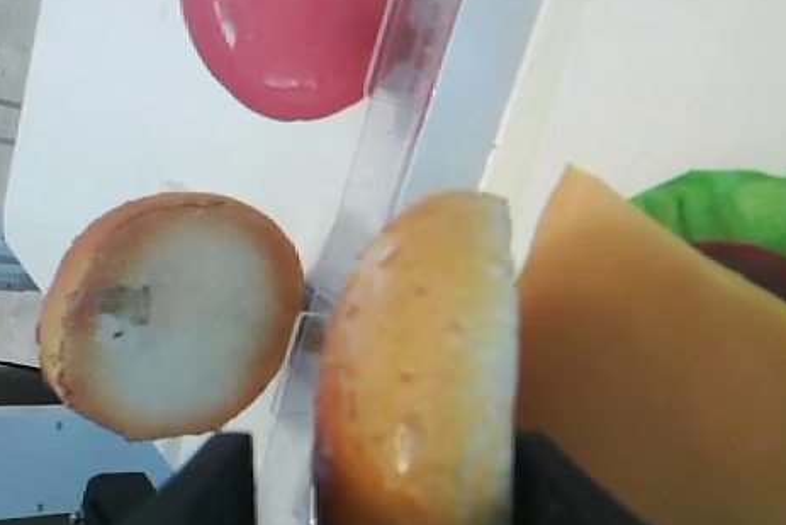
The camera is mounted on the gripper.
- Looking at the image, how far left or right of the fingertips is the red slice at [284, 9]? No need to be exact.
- 1 in left
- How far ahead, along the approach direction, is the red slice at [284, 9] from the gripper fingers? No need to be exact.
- Around 7 in
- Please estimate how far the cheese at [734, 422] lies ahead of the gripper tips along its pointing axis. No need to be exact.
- Around 1 in
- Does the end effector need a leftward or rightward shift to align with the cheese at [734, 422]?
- Right
